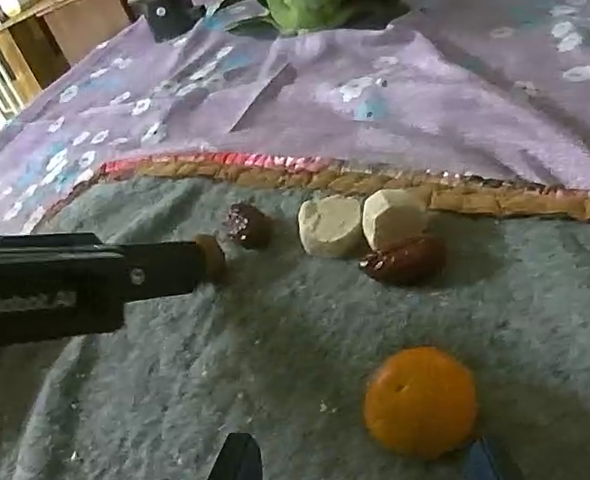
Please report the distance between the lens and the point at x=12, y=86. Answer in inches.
82.5 inches.
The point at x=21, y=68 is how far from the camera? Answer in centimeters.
207.1 centimeters.
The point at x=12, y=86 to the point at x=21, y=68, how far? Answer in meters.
0.087 meters.
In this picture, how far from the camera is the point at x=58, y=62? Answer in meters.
2.183 meters.
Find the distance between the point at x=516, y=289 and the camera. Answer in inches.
7.4 inches.
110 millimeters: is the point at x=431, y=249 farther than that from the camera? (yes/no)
Yes.
